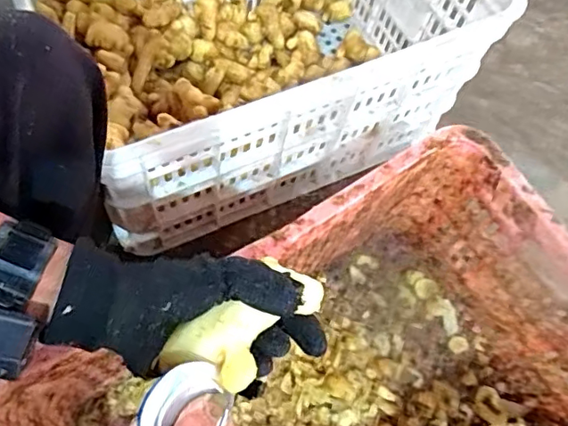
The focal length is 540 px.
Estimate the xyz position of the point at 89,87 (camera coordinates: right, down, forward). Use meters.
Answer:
(-0.145, -0.093, 0.387)

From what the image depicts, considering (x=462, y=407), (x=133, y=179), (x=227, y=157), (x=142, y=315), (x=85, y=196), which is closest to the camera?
(x=142, y=315)

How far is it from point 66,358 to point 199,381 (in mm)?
172

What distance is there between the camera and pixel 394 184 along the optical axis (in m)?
0.559

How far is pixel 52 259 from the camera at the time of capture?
0.327 metres

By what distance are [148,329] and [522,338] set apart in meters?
0.476

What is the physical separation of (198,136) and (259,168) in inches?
6.82

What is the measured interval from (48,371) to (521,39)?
2.968ft

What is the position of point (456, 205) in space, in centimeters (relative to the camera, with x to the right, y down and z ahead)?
(18.7, -0.9, 62.8)

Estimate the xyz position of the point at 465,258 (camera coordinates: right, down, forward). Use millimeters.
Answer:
(207, 52, 665)

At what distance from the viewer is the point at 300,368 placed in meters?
0.685

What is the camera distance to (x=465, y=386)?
28.35 inches

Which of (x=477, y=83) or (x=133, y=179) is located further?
(x=477, y=83)

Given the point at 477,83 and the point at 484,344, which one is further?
the point at 477,83

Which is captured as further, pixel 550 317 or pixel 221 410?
pixel 550 317

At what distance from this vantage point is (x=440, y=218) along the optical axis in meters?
0.672

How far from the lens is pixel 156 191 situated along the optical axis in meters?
0.606

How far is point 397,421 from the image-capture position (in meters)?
0.683

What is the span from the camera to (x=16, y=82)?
1.103ft

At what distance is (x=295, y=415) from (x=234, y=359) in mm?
335

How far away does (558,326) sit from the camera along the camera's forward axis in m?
0.584

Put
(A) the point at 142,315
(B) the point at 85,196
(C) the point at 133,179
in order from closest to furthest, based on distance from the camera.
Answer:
(A) the point at 142,315, (B) the point at 85,196, (C) the point at 133,179

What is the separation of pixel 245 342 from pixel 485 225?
348 millimetres
